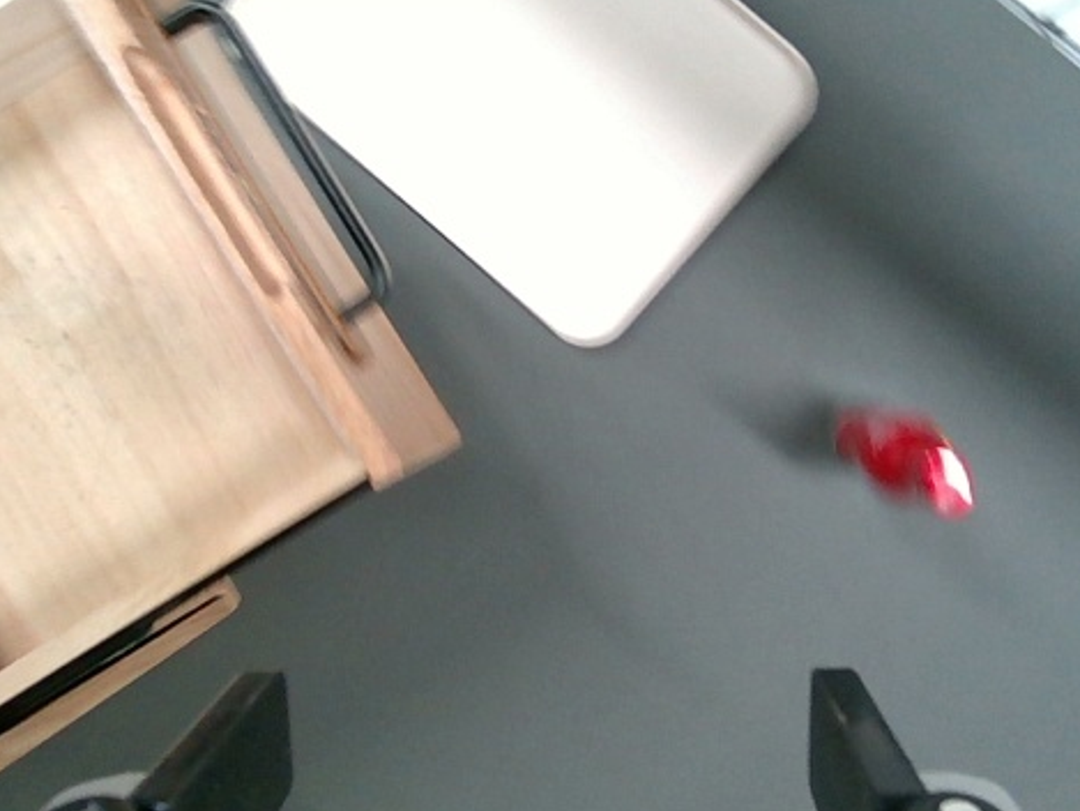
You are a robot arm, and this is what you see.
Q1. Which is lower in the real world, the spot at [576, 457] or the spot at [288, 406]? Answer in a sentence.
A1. It's the spot at [576, 457].

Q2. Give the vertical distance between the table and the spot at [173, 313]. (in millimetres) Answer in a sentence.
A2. It's 230 mm up.

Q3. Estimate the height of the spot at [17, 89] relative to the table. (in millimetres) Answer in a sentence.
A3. It's 242 mm up.

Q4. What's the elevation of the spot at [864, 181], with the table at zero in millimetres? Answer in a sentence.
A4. Its height is 0 mm.

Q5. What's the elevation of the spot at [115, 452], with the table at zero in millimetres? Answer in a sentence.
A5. It's 233 mm up.

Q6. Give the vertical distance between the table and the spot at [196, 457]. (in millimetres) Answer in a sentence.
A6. Its height is 231 mm.

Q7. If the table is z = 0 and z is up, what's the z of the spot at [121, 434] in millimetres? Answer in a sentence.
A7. Its height is 233 mm.

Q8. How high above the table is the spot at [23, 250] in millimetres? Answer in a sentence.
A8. It's 234 mm up.

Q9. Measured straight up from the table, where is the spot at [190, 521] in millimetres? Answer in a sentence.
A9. Its height is 235 mm.

